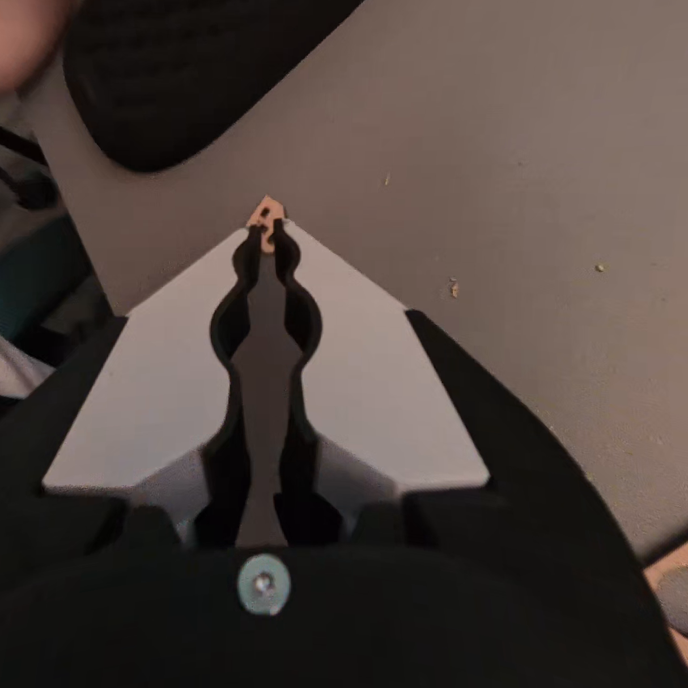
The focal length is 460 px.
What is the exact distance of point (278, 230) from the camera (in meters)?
0.121

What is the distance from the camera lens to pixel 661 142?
0.142 metres

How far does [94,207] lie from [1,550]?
197 mm

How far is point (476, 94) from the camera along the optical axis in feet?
0.515

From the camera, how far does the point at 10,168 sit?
121.1 cm

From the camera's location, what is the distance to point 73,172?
213 millimetres

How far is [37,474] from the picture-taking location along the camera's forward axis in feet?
0.208

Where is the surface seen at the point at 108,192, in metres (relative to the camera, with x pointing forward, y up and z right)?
(0.205, 0.077, -0.119)

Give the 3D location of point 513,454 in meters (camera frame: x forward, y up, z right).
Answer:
(0.077, -0.015, 0.024)

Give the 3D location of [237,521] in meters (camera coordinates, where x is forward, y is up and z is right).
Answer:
(0.173, -0.061, -0.040)

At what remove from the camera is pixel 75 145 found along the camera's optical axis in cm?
21.4

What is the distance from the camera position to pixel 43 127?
0.222m

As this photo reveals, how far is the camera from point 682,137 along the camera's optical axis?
0.141 metres

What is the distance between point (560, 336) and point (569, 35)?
0.325ft
